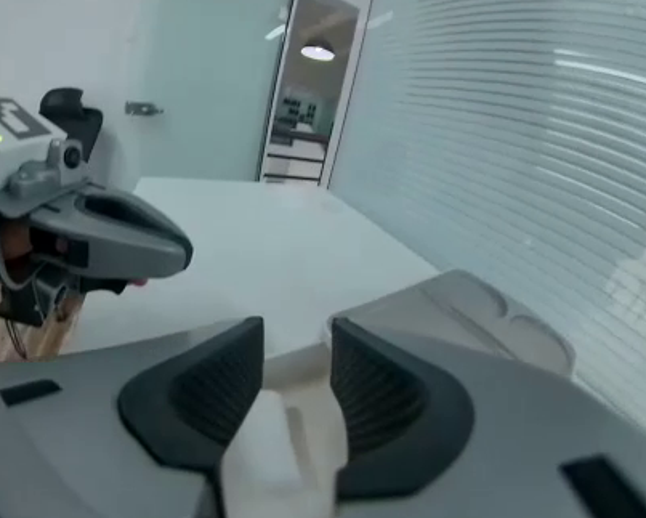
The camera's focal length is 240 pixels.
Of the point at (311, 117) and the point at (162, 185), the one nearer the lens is the point at (162, 185).
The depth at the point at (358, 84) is 65.6 cm.
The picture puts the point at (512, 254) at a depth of 39.8 cm.
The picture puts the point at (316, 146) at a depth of 190.6 cm.
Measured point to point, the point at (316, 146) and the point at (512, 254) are 182.6 cm apart.
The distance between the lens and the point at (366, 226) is 64.1 cm.
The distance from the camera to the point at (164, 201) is 48.3 cm.
